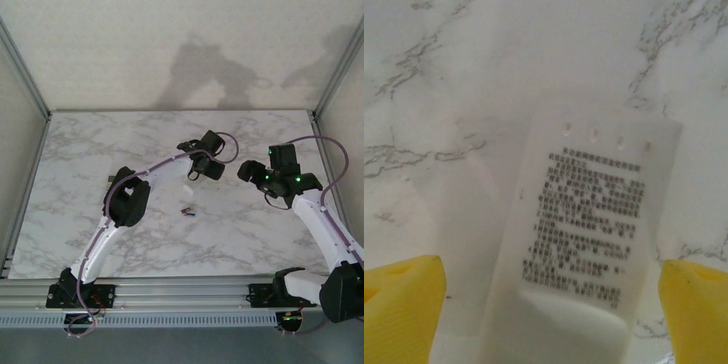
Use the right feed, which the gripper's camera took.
<question>Is the white remote control seen at (588, 220) on the gripper's line, within 50 mm? Answer yes or no.</question>
<answer>yes</answer>
<question>What is the depth gap between the gripper fingertips and the white remote control seen at (588, 220), along the approach direction only in millimetres?</question>
<answer>5 mm</answer>
